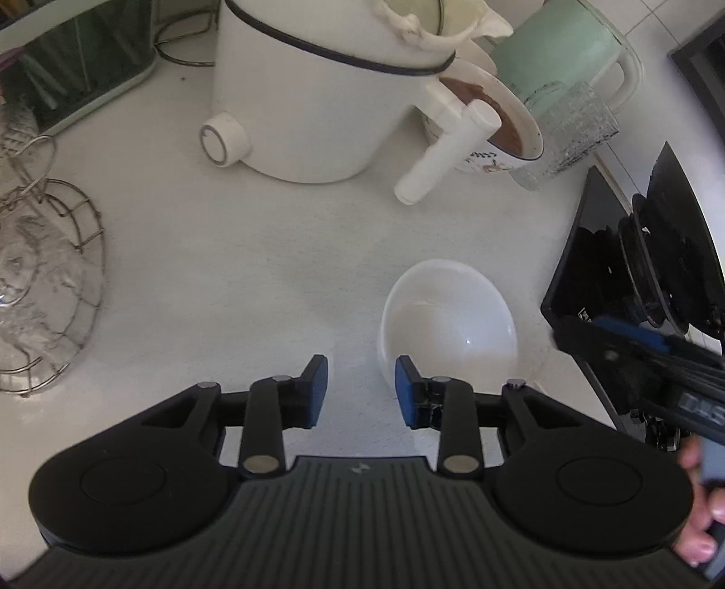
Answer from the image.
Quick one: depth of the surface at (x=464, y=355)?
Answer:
Roughly 27.2cm from the viewpoint.
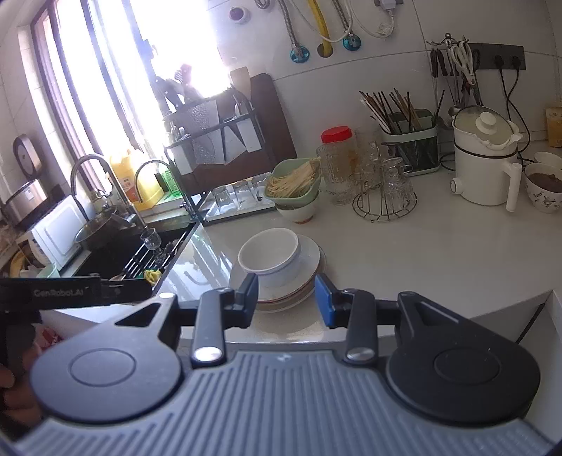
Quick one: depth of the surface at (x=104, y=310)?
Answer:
Roughly 57.5cm from the viewpoint.
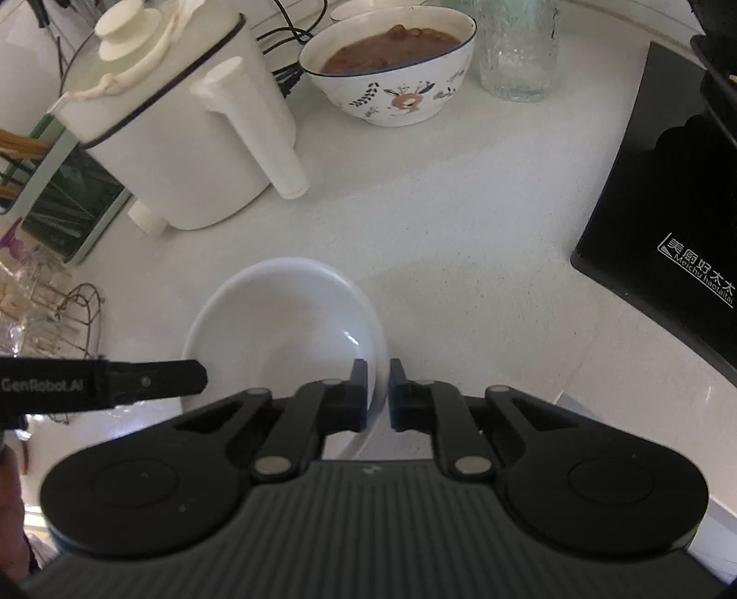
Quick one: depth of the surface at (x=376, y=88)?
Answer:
Roughly 20.8cm from the viewpoint.
